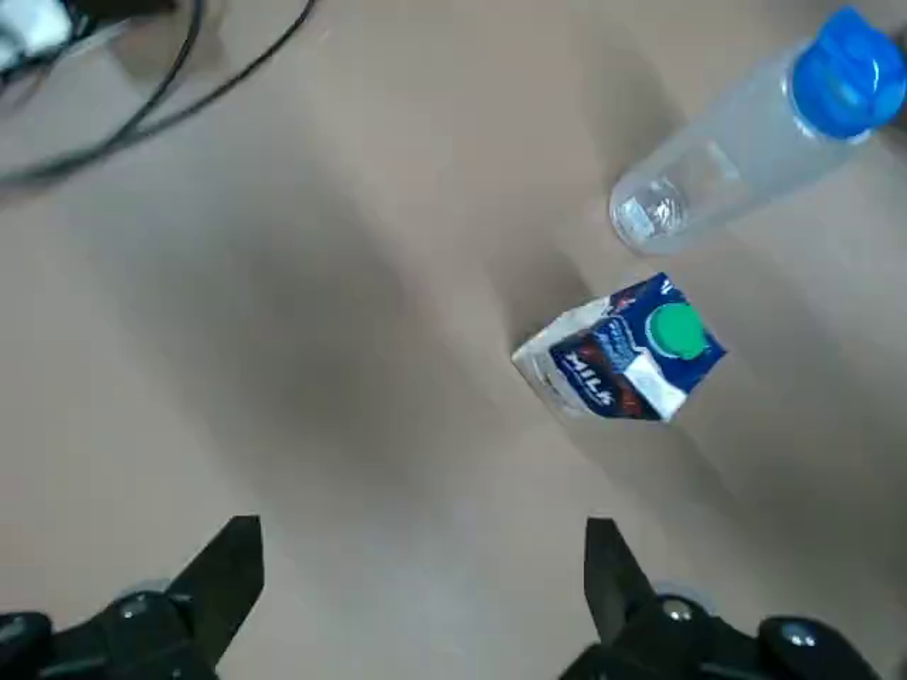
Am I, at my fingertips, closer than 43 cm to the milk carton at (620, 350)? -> yes
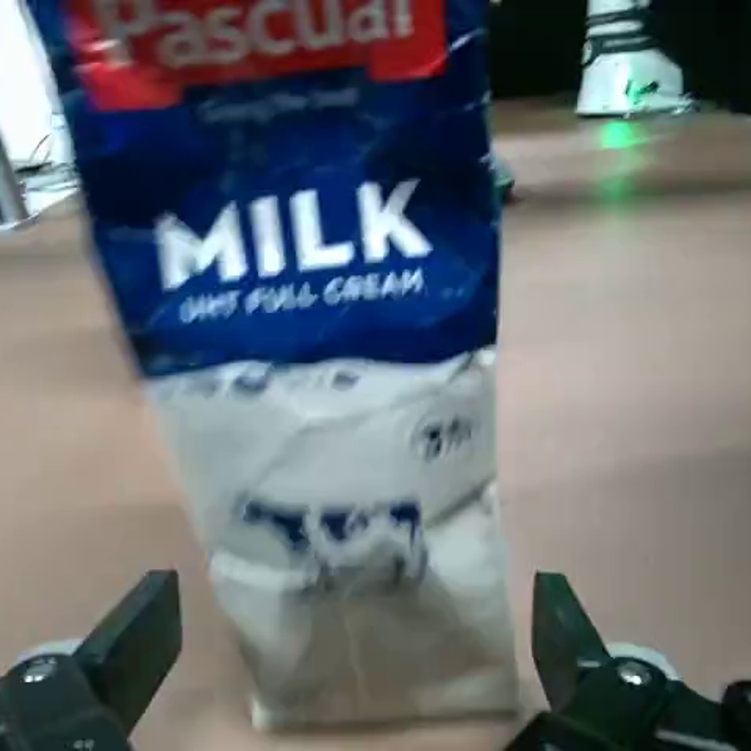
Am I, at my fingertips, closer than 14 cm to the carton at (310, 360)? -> yes
